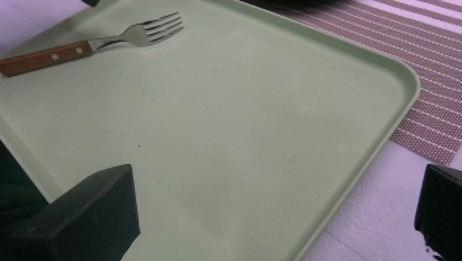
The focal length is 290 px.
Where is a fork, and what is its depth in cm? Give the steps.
Position in the image: (144, 34)
Edges: (1, 72), (180, 23)
Size in pixels = √((180 - 1)² + (72 - 23)²) = 186 px
True size ≈ 19.8 cm
Distance = focal length · true size / size in pixels = 290 · 19.8 / 186 = 30.9 cm
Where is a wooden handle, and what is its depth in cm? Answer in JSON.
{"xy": [17, 64], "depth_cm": 30.0}
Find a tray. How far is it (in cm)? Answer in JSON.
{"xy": [249, 112], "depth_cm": 24.2}
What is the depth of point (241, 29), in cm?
30.7
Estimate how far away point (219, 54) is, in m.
0.288
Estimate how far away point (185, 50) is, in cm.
29.9
